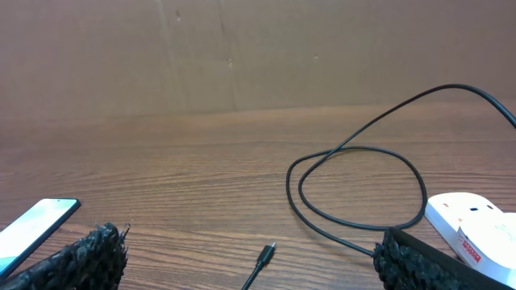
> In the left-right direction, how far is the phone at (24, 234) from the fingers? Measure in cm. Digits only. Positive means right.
-31.4
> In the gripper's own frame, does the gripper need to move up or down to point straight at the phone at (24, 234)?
down
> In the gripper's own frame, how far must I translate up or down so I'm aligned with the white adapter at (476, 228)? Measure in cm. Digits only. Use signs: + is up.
-9.9
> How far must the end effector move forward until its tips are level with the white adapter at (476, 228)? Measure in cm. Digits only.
11.5
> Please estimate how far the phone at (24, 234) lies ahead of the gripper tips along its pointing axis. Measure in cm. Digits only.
19.4
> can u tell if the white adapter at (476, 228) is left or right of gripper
right
